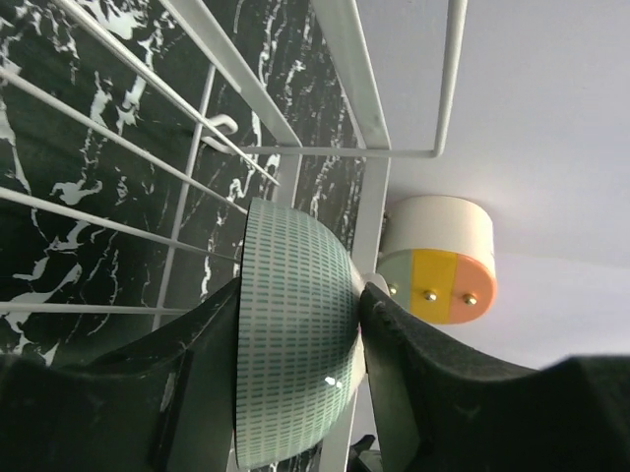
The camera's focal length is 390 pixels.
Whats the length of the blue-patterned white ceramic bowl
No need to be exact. About 8 cm.
